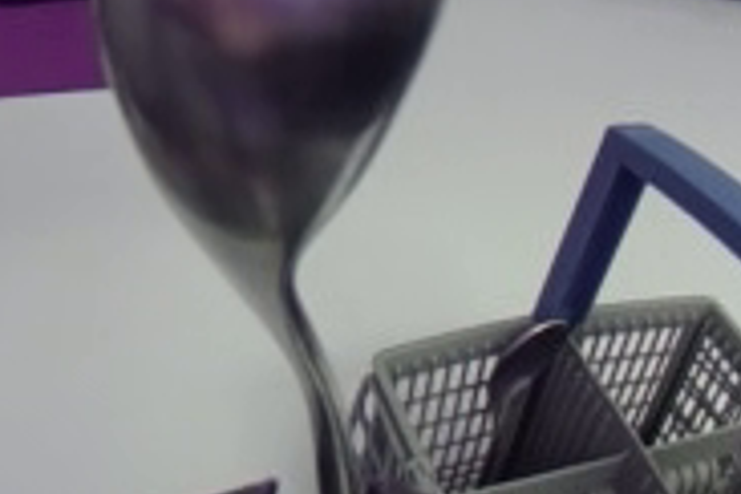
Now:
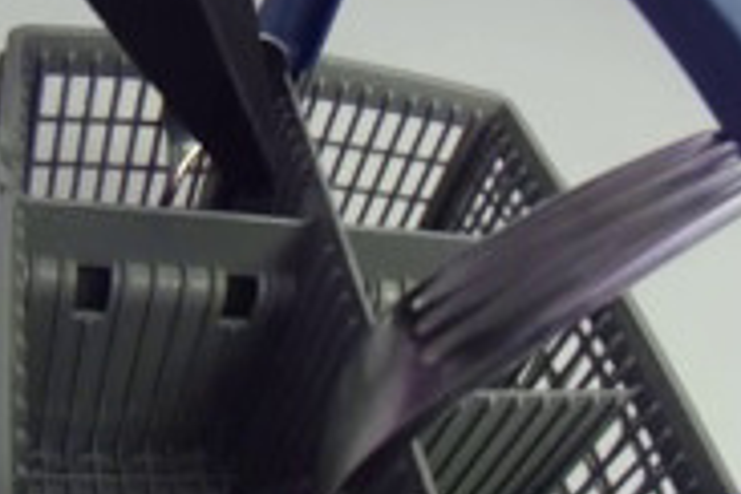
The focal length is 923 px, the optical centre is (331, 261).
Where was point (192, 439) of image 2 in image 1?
out of view
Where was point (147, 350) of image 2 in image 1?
out of view
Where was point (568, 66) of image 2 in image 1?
out of view
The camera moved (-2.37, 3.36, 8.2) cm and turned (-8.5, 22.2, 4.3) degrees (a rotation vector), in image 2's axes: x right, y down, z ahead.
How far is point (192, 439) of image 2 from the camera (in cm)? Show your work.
Same point in image 1: out of view, so can't triangulate
Depth by eye ≈ 26.9 cm
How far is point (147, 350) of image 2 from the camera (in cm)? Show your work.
Same point in image 1: out of view, so can't triangulate
Depth by eye ≈ 24.1 cm
